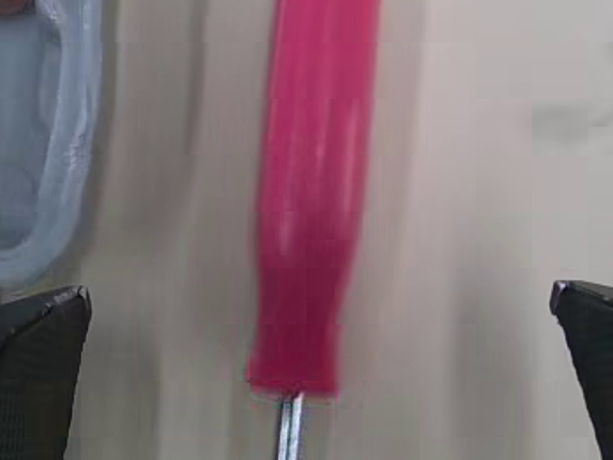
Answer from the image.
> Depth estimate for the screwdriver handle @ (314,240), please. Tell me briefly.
Depth: 129 millimeters.
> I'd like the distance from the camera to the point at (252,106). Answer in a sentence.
It's roughly 146 millimeters from the lens.
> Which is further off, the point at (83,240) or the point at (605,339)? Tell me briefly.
The point at (83,240), I'd say.
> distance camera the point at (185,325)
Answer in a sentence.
It's 140 millimeters away.
